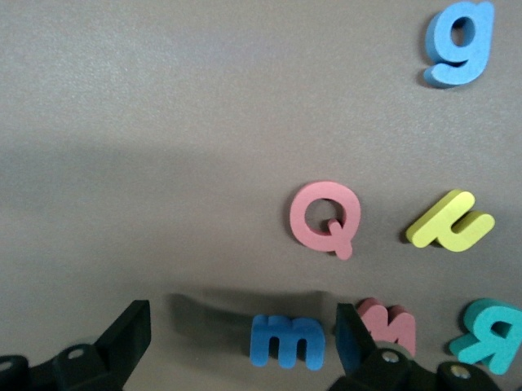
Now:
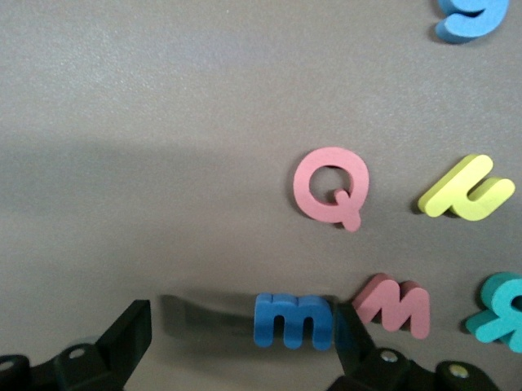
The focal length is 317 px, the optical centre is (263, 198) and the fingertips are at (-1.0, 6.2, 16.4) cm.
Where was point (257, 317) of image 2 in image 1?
[253, 337]
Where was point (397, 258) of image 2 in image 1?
[386, 284]
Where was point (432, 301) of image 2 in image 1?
[418, 325]
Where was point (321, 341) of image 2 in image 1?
[314, 362]
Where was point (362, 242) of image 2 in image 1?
[353, 269]
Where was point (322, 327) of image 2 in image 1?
[315, 348]
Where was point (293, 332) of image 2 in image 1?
[287, 353]
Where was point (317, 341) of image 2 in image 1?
[310, 362]
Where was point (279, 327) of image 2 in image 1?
[274, 348]
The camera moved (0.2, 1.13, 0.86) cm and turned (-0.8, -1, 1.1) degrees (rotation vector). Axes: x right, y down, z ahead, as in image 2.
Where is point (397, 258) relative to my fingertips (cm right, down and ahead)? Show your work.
Same point in image 1: (386, 284)
Lens distortion: small
Without the rotation = (386, 284) rotated by (0.8, 1, -1.1) degrees = (394, 277)
Disparity in y = 277 - 258 = 19 px
Pixels from centre = 277 - 198 = 79 px
Depth = (focal length * move down - pixels from centre * move ahead) / disparity = (317 * 1.13 - 79 * 0.86) / 19 = (358.21 - 67.94) / 19 = 290.27 / 19 = 15.3 cm
Right of the camera = (x - centre x) * depth / focal length = (397 - 263) * 15.3 / 317 = 6.5 cm
Down from the camera = (y - centre y) * depth / focal length = (258 - 198) * 15.3 / 317 = 2.9 cm
From the fingertips = (right, down, depth) - fingertips = (6.5, 2.9, 15.3) - (-1.0, 6.2, 16.4) = (7.5, -3.3, -1.1) cm
Between the fingers? no
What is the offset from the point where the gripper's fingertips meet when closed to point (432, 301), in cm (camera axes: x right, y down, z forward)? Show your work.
Same point in image 1: (418, 325)
Lens distortion: small
Without the rotation = (418, 325) rotated by (0.8, 1, -1.1) degrees = (426, 318)
Disparity in y = 318 - 301 = 17 px
Pixels from centre = 318 - 198 = 120 px
Depth = (focal length * move down - pixels from centre * move ahead) / disparity = (317 * 1.13 - 120 * 0.86) / 17 = (358.21 - 103.2) / 17 = 255.01 / 17 = 15.0 cm
Right of the camera = (x - centre x) * depth / focal length = (432 - 263) * 15.0 / 317 = 8.0 cm
Down from the camera = (y - centre y) * depth / focal length = (301 - 198) * 15.0 / 317 = 4.9 cm
From the fingertips = (right, down, depth) - fingertips = (8.0, 4.9, 15.0) - (-1.0, 6.2, 16.4) = (9.0, -1.3, -1.4) cm
Between the fingers? no
